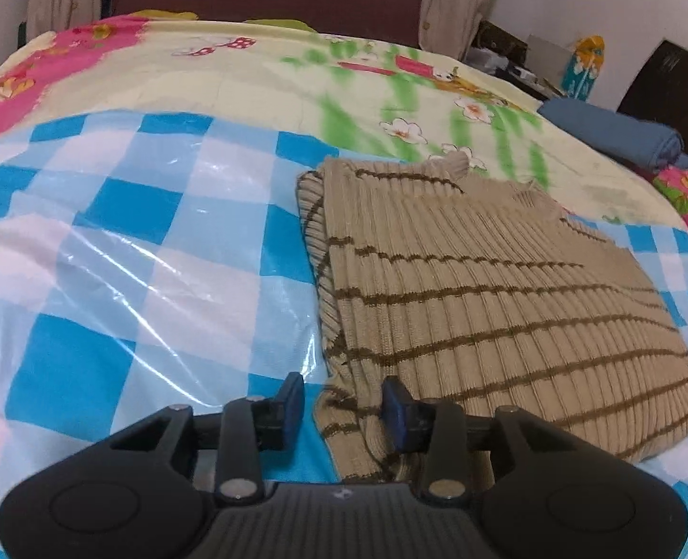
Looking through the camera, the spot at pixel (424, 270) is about 181 millimetres away.
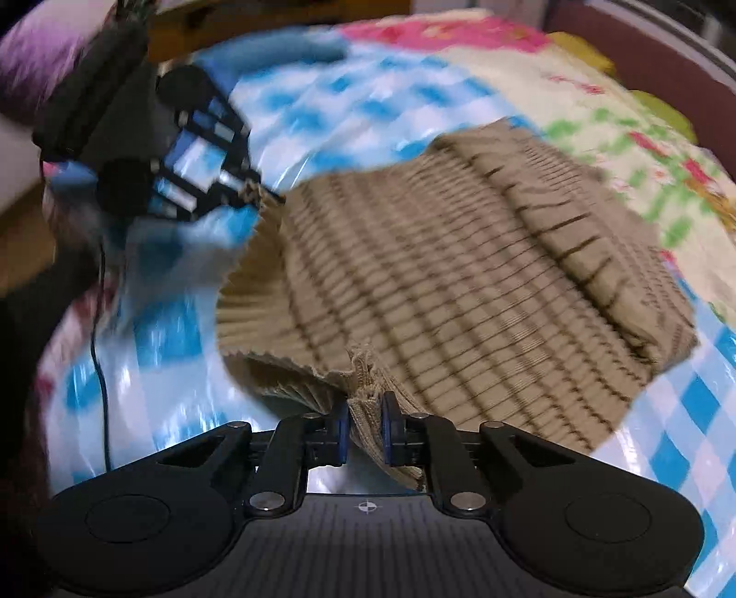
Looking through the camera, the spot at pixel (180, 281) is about 269 millimetres away.
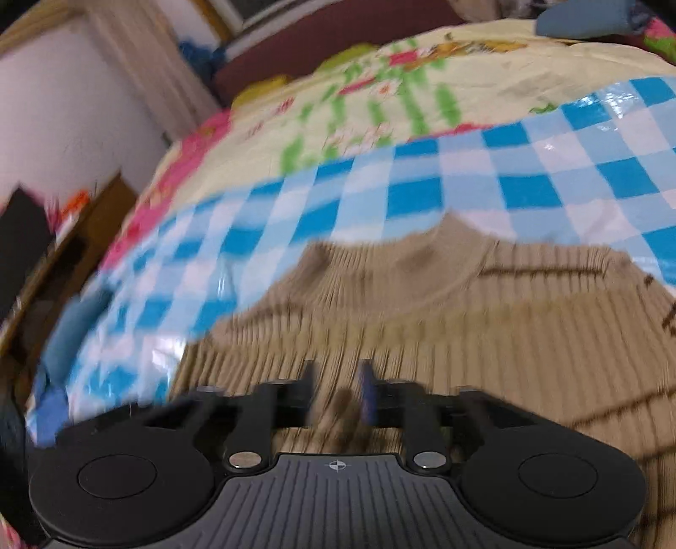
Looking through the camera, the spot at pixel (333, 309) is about 233 millimetres away.
